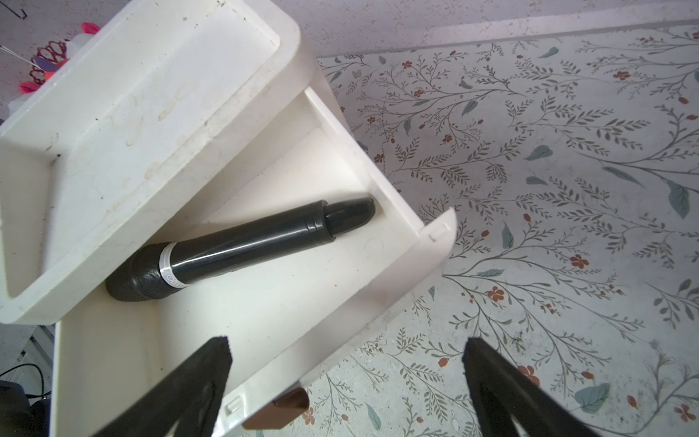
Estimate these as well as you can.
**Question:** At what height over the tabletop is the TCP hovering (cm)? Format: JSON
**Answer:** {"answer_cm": 23.2}

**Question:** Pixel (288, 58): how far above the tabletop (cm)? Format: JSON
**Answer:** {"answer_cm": 24.8}

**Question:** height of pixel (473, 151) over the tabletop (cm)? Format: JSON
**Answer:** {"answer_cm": 0.0}

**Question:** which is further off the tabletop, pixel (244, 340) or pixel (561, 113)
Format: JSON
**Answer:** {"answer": "pixel (244, 340)"}

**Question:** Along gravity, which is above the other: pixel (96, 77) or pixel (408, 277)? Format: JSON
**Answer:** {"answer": "pixel (96, 77)"}

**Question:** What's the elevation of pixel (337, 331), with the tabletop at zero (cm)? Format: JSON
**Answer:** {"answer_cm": 21.7}

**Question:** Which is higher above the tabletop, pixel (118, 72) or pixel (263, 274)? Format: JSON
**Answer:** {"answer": "pixel (118, 72)"}

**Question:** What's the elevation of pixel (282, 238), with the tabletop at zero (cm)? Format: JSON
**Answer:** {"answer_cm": 18.6}

